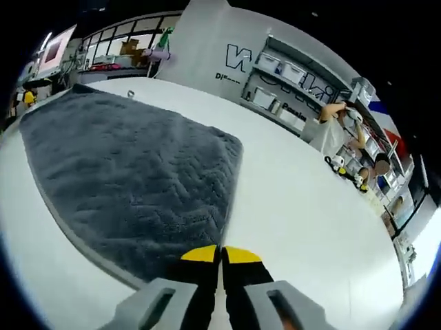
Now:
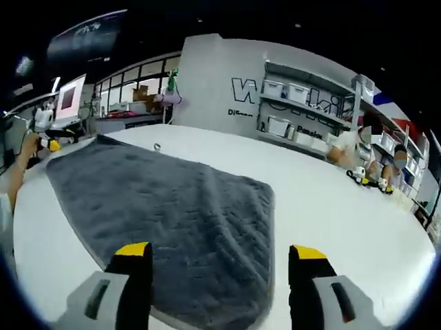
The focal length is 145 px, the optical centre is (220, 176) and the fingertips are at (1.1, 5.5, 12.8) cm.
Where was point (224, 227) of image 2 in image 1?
[180, 168]
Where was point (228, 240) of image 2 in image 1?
[184, 183]
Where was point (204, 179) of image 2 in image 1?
[171, 124]
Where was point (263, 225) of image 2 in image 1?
[227, 174]
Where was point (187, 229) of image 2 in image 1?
[140, 168]
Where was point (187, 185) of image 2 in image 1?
[151, 128]
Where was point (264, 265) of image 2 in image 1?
[221, 212]
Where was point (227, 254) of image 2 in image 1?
[177, 196]
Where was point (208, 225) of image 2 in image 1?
[163, 165]
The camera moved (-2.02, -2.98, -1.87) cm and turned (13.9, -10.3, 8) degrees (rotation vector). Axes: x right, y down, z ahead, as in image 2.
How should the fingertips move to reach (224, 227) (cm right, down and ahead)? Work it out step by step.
In image 1: (180, 168)
Lens distortion: small
With the camera's turn undone = (180, 168) rotated by (-13.9, 10.3, -8) degrees = (208, 207)
Shift in y = 207 - 227 = -20 px
Pixels from centre = 207 - 176 = 31 px
Depth = (focal length × move down - pixels from centre × move ahead) / shift = (145 × (-2.98) - 31 × (-1.87)) / (-20) = (-432.1 - (-57.97)) / (-20) = -374.13 / (-20) = 18.7 cm
Right of the camera ≈ 0.5 cm
Down from the camera ≈ 6.8 cm
From the fingertips = (right, down, depth) - fingertips = (0.5, 6.8, 18.7) - (1.1, 5.5, 12.8) = (-0.6, 1.3, 5.9) cm
Between the fingers? no
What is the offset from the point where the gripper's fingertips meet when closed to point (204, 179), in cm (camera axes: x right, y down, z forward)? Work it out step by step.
In image 1: (171, 124)
Lens distortion: too large to triangulate
Depth ≈ 30.3 cm
Right of the camera ≈ -3.3 cm
Down from the camera ≈ 0.4 cm
From the fingertips = (right, down, depth) - fingertips = (-3.3, 0.4, 30.3) - (1.1, 5.5, 12.8) = (-4.4, -5.1, 17.5) cm
Between the fingers? no
